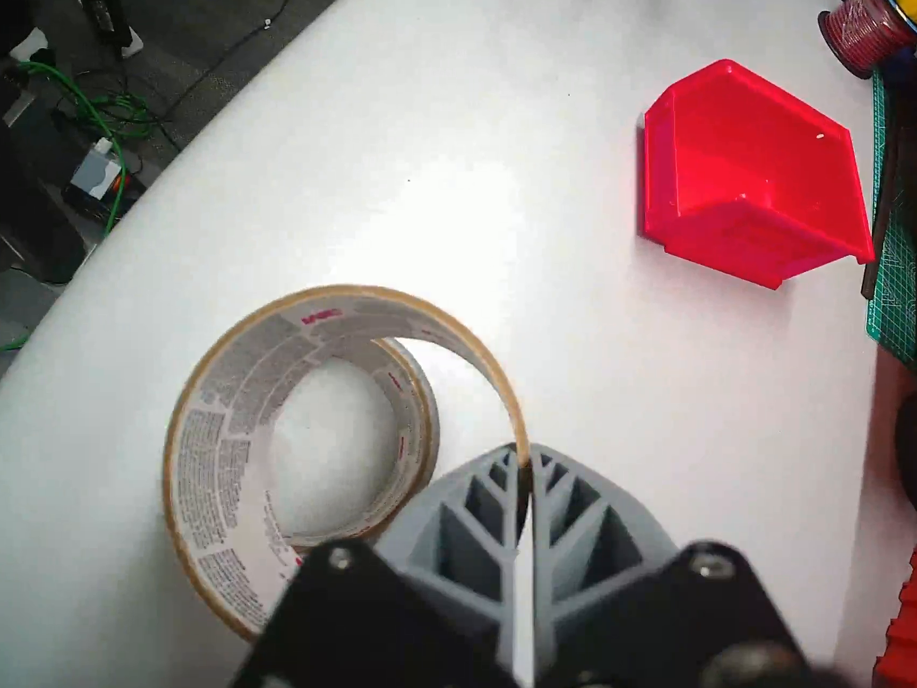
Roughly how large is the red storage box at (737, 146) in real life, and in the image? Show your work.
Real span ≈ 15.6 cm
Endpoints: (720, 61), (767, 286)
Span in the image = √((767 − 720)² + (286 − 61)²) = 230 px
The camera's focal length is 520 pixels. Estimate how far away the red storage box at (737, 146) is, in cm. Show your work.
Depth = focal length × real span / span in the image = 520 × 15.6 / 230 = 35.3 cm
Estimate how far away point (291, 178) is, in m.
0.25
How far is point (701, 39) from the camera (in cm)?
43.8
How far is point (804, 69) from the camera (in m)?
0.51
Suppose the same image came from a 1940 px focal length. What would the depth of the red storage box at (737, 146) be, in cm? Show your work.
Depth = focal length × real span / span in the image = 1940 × 15.6 / 230 = 131.6 cm
